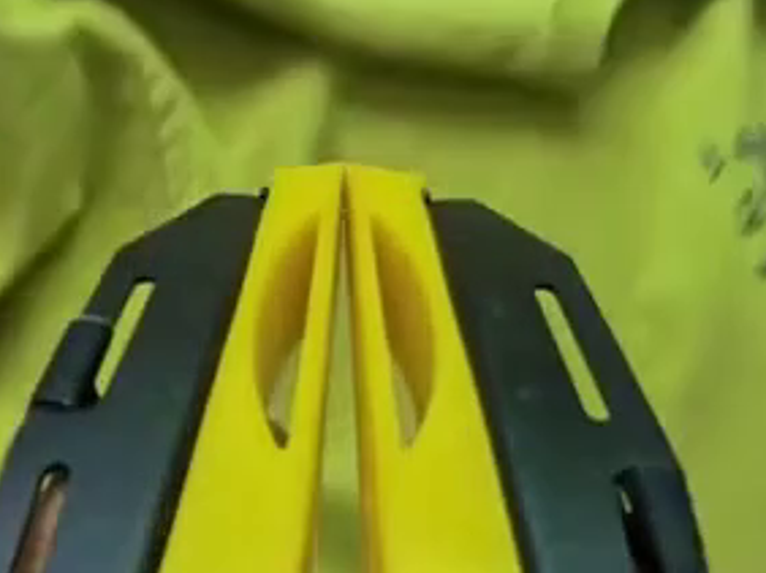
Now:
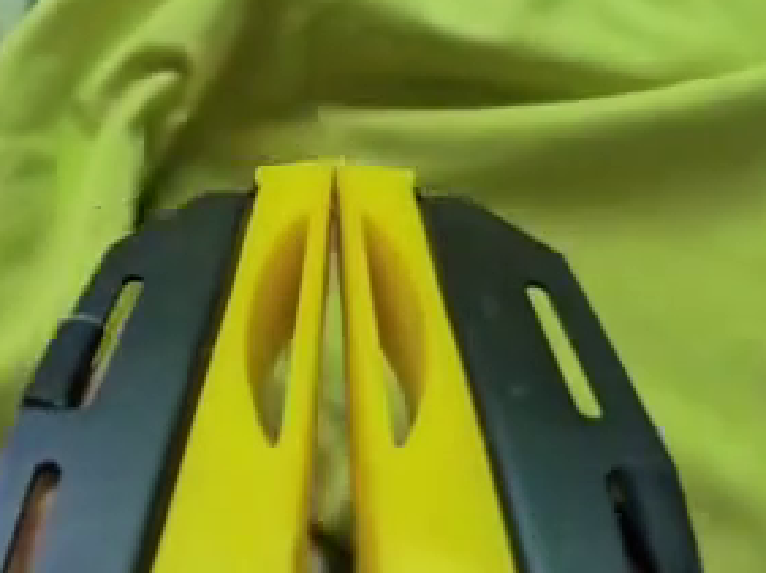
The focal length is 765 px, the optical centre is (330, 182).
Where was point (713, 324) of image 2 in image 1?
[429, 166]
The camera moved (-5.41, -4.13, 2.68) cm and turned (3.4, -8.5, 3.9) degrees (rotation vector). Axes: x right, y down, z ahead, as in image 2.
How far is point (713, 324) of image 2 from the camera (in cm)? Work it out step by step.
In image 1: (429, 166)
Lens distortion: too large to triangulate
Depth ≈ 23.8 cm
